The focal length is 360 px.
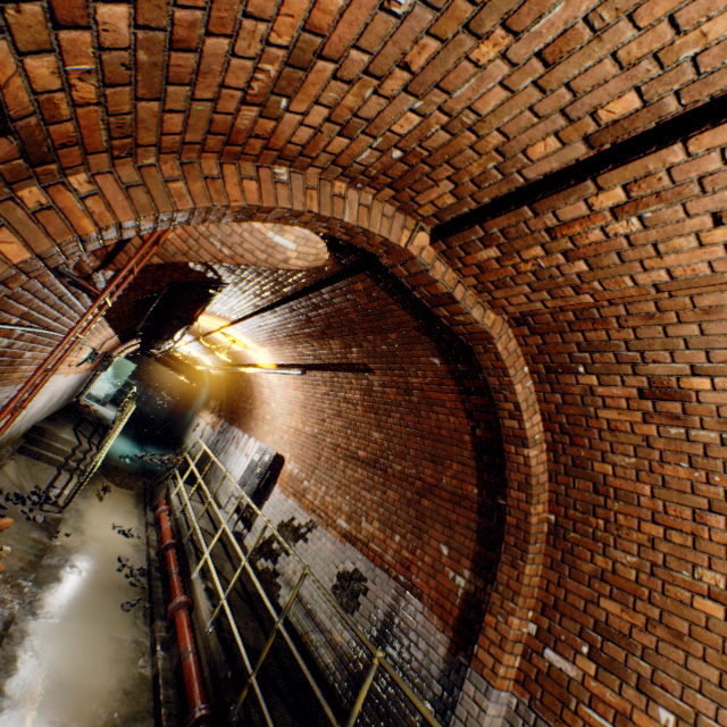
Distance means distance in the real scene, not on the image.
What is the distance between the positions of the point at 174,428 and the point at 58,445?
14834mm

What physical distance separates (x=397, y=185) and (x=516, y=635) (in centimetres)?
361

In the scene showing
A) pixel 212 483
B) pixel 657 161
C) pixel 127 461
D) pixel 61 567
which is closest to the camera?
pixel 657 161

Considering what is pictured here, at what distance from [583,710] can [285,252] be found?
15.4ft

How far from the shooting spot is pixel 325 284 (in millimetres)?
3920

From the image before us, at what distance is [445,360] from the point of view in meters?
3.89

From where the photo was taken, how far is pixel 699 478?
237 cm

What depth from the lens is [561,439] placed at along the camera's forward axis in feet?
10.2

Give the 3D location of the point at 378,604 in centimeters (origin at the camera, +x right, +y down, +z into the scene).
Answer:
(19, 292, 440)

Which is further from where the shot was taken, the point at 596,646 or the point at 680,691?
the point at 596,646

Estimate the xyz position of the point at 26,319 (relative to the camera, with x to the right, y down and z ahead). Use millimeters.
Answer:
(-2667, -346, 2879)

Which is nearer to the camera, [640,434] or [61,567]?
[640,434]

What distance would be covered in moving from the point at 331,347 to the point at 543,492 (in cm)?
362

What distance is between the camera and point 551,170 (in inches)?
69.4

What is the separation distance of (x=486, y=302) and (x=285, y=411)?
281 inches

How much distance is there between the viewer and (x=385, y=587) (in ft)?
14.6

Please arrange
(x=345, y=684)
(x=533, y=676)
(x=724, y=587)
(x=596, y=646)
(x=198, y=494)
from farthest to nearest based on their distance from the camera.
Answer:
(x=198, y=494) > (x=345, y=684) > (x=533, y=676) > (x=596, y=646) > (x=724, y=587)

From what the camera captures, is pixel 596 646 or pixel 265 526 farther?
pixel 265 526

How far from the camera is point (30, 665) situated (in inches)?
149

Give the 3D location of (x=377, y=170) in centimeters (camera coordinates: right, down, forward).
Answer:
(8, -107, 203)

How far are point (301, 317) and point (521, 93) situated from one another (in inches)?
156

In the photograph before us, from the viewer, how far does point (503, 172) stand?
185 centimetres

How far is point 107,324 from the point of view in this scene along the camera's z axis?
5875 millimetres
